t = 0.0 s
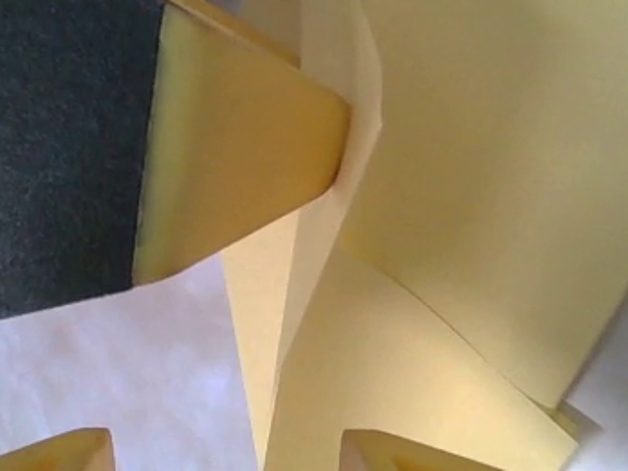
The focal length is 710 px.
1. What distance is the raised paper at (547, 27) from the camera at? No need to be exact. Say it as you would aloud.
Twelve centimetres.
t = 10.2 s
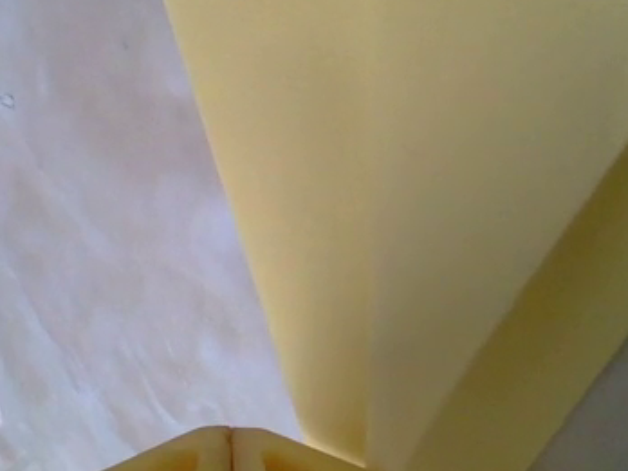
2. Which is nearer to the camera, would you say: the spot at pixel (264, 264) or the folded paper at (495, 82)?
The folded paper at (495, 82).
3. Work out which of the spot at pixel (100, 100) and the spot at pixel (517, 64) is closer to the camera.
The spot at pixel (517, 64).
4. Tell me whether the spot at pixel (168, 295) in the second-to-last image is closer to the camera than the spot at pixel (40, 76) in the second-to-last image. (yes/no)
No.
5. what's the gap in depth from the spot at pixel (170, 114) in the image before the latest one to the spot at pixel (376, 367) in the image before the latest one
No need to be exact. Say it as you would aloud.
Six centimetres.
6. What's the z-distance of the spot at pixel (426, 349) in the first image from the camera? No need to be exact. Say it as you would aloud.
Thirteen centimetres.
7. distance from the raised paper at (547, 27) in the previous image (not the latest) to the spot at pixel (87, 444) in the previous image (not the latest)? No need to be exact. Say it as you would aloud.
Nine centimetres.
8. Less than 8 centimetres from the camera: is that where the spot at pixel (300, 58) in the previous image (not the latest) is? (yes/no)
No.
